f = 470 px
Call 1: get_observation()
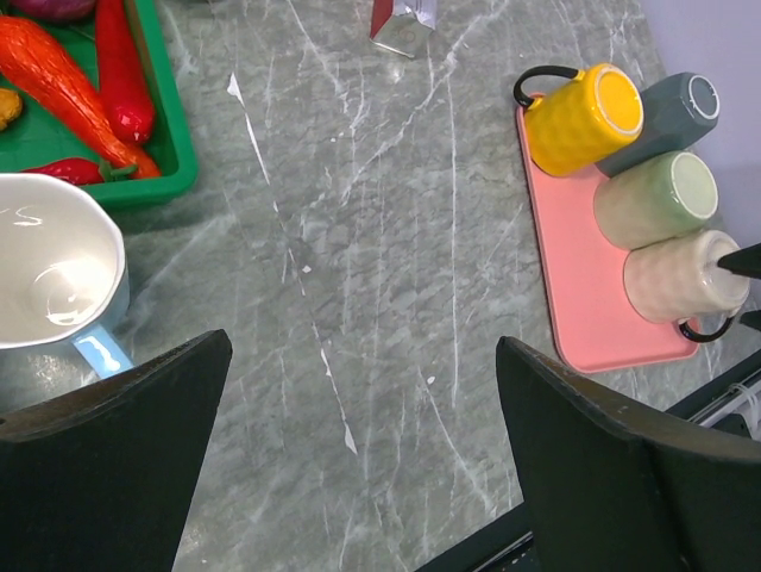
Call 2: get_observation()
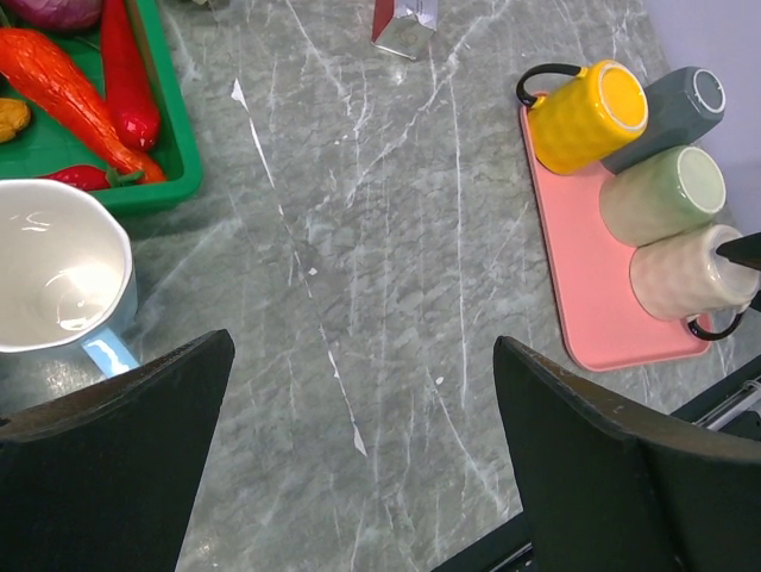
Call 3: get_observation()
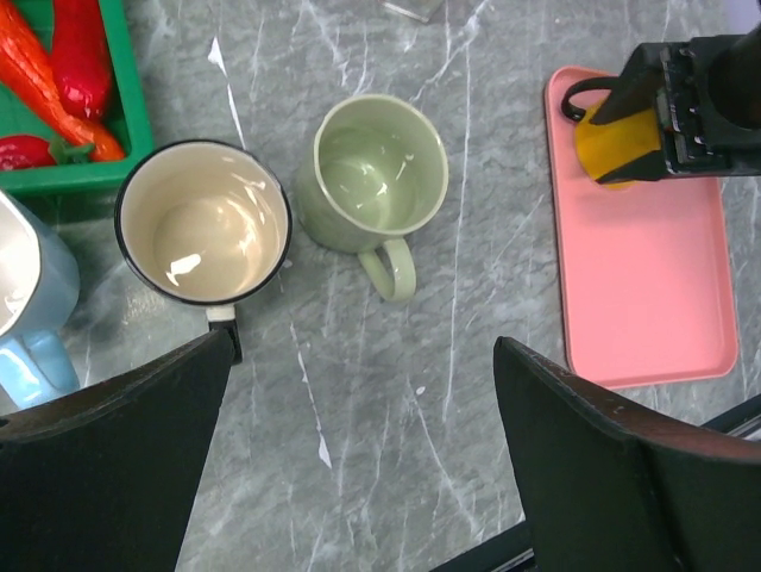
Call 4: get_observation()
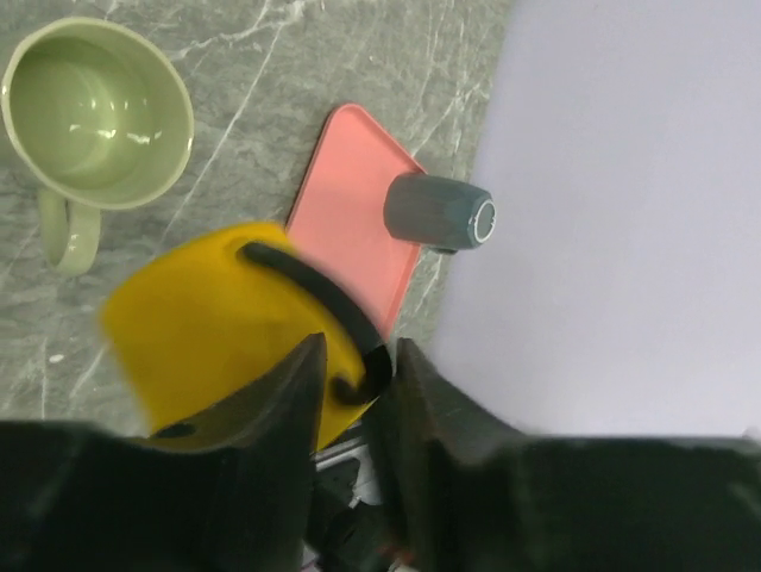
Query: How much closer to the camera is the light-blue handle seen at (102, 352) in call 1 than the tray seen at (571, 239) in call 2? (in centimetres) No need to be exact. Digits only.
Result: 27
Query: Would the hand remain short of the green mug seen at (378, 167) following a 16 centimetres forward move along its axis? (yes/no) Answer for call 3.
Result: Yes
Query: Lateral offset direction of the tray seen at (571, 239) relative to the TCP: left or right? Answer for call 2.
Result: right
